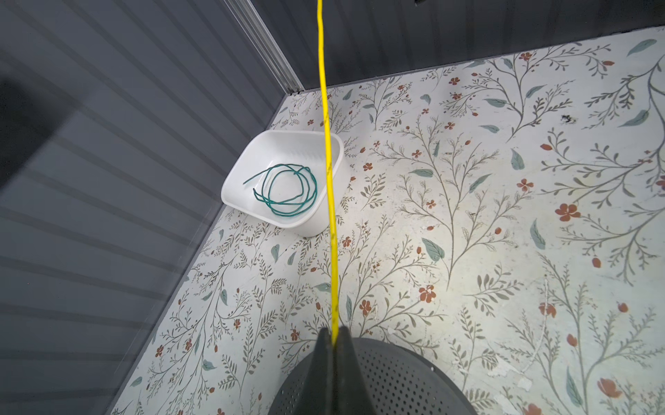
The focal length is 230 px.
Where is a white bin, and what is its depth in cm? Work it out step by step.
Pixel: (296, 147)
Endpoints: (274, 224), (276, 130)
Apparent size = sqrt((276 - 274)**2 + (224 - 130)**2) = 94 px
Real size ~ 17.6 cm
Depth = focal length * real size / apparent size = 230 * 17.6 / 94 = 43.1 cm
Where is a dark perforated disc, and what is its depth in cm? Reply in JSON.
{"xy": [409, 388], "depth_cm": 18.3}
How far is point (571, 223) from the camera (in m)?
0.236
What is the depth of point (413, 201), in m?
0.327
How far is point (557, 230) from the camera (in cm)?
23.9
